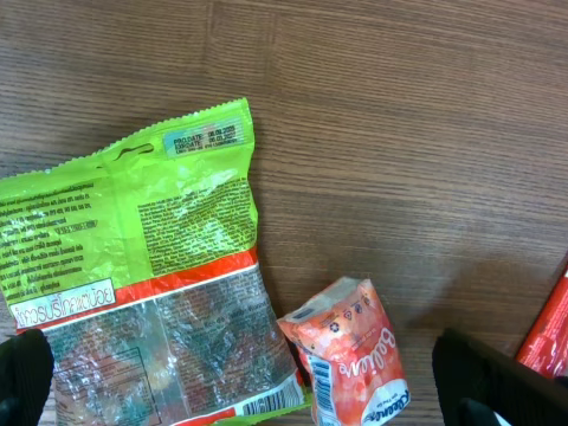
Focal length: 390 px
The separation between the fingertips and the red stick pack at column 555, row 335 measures 268 mm.
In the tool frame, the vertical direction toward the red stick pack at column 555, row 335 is down.
